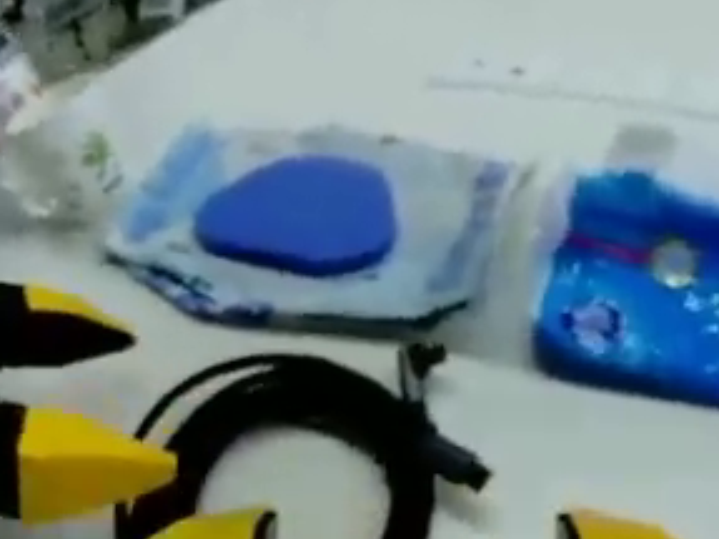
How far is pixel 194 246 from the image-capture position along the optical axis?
0.263 meters

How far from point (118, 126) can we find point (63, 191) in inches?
6.41

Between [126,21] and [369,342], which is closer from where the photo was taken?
[369,342]

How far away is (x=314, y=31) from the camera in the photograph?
0.499 meters

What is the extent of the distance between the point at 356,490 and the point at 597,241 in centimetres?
12.0

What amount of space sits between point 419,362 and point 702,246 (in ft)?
0.376

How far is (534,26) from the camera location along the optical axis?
1.357 ft

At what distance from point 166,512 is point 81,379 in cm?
9.6

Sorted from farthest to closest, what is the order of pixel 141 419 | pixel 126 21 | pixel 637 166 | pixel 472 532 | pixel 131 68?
pixel 126 21 > pixel 131 68 > pixel 141 419 > pixel 637 166 > pixel 472 532

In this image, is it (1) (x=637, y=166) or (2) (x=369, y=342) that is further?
(2) (x=369, y=342)

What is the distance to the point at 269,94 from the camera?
0.400 metres

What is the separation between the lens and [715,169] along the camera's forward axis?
9.27 inches

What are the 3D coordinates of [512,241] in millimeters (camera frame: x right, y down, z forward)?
(67, -12, 226)

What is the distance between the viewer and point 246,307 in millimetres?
218

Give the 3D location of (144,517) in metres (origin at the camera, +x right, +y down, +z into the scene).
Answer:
(-0.073, 0.081, 0.152)

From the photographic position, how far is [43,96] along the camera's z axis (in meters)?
0.300

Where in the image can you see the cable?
(309,382)

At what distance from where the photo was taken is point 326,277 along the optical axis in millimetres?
226
